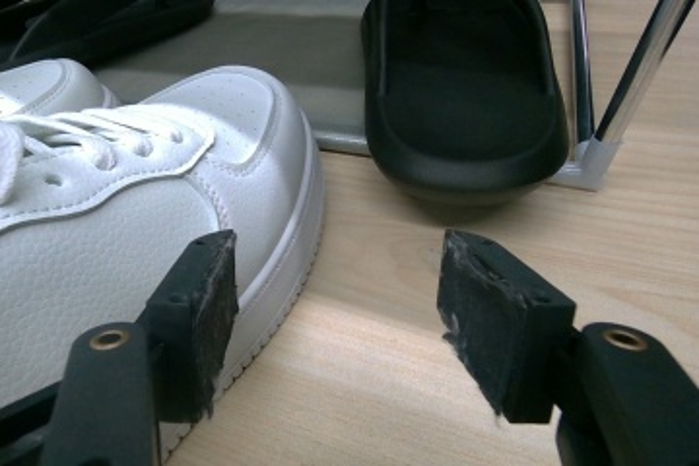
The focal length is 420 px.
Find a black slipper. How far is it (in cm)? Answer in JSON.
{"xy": [466, 134], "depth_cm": 18.4}
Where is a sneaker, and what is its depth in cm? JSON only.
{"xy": [41, 237], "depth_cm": 9.2}
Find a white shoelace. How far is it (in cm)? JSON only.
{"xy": [0, 150], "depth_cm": 8.9}
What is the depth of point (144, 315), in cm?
7.0
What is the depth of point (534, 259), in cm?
17.8
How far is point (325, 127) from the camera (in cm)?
25.4
